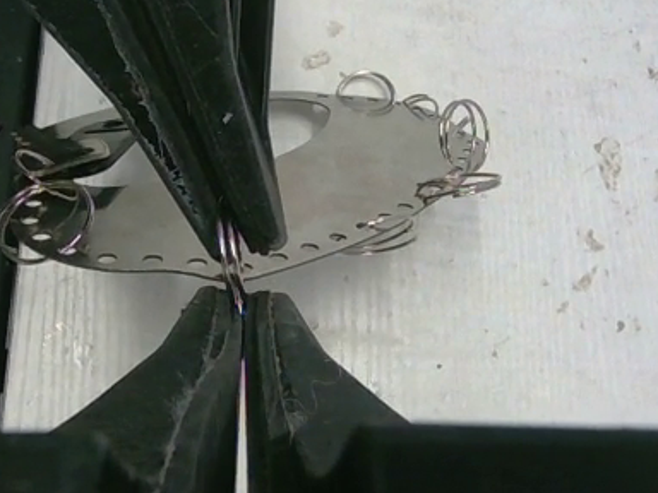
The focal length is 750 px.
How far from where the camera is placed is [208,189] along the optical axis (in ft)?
0.457

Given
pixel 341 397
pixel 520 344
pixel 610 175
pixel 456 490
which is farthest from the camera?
pixel 610 175

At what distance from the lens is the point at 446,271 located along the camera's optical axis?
28.4 cm

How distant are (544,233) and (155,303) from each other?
0.150 meters

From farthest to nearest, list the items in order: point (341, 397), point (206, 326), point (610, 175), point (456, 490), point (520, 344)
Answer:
point (610, 175) > point (520, 344) > point (206, 326) > point (341, 397) > point (456, 490)

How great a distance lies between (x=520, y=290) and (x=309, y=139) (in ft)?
0.318

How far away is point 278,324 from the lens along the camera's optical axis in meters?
0.122

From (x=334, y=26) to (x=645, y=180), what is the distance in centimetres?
13.8

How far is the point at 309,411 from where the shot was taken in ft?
0.285

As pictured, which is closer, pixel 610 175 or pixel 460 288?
pixel 460 288

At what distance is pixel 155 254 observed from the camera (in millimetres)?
181

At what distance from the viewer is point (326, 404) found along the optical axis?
90 millimetres

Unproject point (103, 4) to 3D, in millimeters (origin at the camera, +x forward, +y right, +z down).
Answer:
(118, -37, -40)

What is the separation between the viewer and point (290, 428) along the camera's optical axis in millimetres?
81

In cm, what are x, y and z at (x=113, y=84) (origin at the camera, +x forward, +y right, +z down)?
(12.6, -3.8, -2.8)

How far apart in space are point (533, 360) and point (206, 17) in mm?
202

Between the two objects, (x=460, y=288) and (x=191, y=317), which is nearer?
(x=191, y=317)

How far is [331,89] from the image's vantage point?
29.5cm

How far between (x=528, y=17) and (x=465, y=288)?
0.121 m

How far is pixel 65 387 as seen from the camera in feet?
0.828

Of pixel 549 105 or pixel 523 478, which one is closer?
pixel 523 478

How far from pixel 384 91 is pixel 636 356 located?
137mm

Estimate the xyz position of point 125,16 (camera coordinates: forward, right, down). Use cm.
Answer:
(12.0, -3.4, -3.9)
